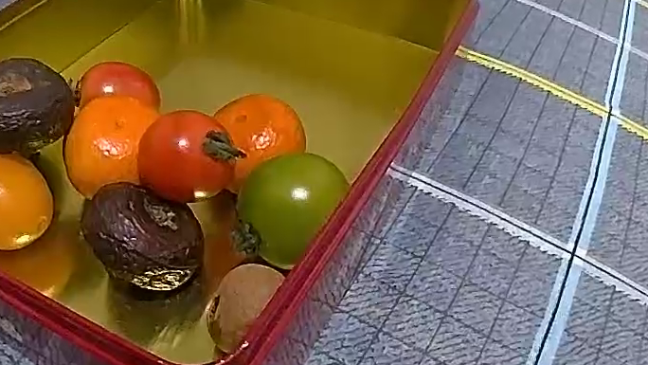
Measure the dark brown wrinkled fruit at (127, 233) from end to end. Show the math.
Real size ~ 4.0 cm
Edges: (82, 214), (201, 264)
Size in pixels = sqrt((201 - 82)**2 + (264 - 214)**2) = 129 px
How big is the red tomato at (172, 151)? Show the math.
Real size ~ 3.2 cm
Edges: (141, 139), (232, 175)
Size in pixels = sqrt((232 - 141)**2 + (175 - 139)**2) = 98 px
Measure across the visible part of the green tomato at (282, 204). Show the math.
Real size ~ 3.7 cm
Edges: (248, 254), (317, 155)
Size in pixels = sqrt((317 - 248)**2 + (254 - 155)**2) = 121 px
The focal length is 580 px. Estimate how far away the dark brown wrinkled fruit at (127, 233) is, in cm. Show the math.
Depth = focal length * real size / size in pixels = 580 * 4.0 / 129 = 18.0 cm
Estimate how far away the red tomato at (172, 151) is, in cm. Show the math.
Depth = focal length * real size / size in pixels = 580 * 3.2 / 98 = 18.9 cm
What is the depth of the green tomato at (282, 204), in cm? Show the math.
Depth = focal length * real size / size in pixels = 580 * 3.7 / 121 = 17.7 cm
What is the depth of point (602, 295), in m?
0.187
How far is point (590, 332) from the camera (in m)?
0.177
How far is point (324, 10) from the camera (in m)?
0.294
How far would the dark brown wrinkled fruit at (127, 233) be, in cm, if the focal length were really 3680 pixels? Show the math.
Depth = focal length * real size / size in pixels = 3680 * 4.0 / 129 = 114.1 cm
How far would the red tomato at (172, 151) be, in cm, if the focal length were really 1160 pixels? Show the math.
Depth = focal length * real size / size in pixels = 1160 * 3.2 / 98 = 37.9 cm
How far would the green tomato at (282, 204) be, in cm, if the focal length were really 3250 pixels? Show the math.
Depth = focal length * real size / size in pixels = 3250 * 3.7 / 121 = 99.4 cm
